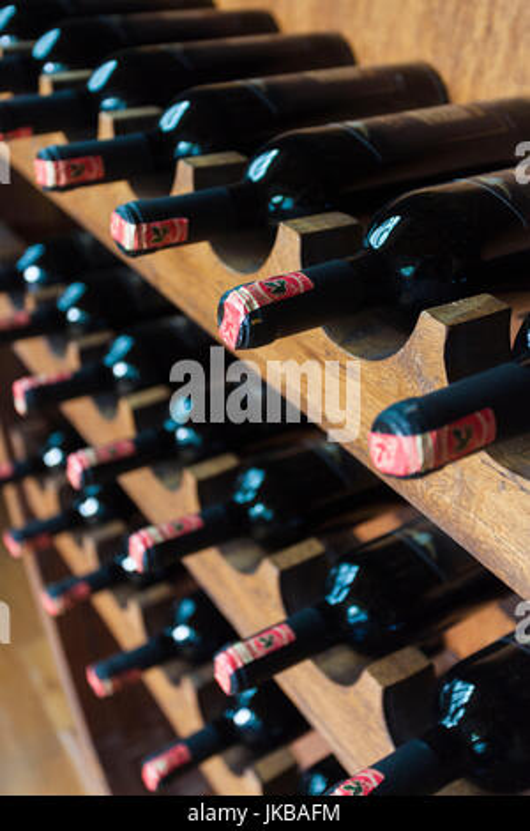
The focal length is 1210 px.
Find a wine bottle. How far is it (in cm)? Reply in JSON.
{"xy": [246, 117], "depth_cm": 77.3}
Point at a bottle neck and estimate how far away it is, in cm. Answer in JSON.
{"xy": [299, 301], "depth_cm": 59.7}
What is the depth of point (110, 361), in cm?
97.0
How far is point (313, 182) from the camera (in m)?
0.711
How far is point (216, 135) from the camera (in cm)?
76.5
